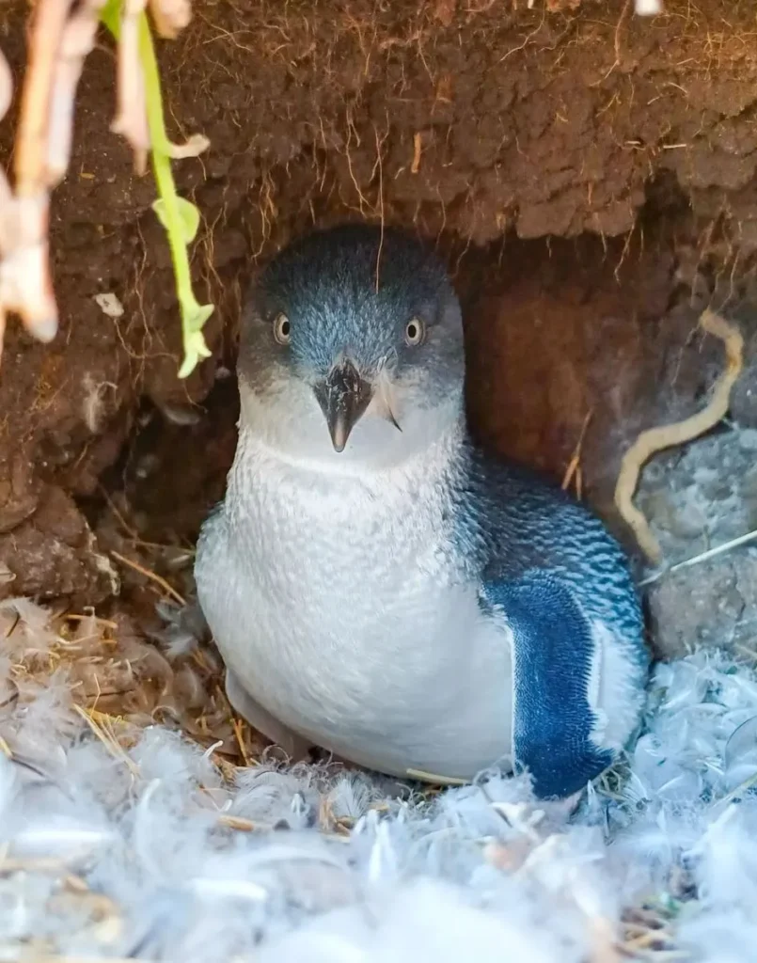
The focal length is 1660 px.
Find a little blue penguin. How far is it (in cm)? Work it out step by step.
Location: (403, 544)
Endpoints: (273, 259), (546, 798)
Span in pixels = √((546 − 273)² + (798 − 259)²) = 604 px
Physical span ≈ 21.8 cm
Distance = focal length × physical span / span in pixels = 1660 × 21.8 / 604 = 59.9 cm
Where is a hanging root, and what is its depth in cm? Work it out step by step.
Location: (677, 432)
Endpoints: (627, 522), (734, 327)
Span in pixels = √((734 − 627)² + (522 − 327)²) = 222 px
Physical span ≈ 9.4 cm
Distance = focal length × physical span / span in pixels = 1660 × 9.4 / 222 = 70.3 cm
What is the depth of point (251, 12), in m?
0.581
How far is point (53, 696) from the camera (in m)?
0.576
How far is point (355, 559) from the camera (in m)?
0.588
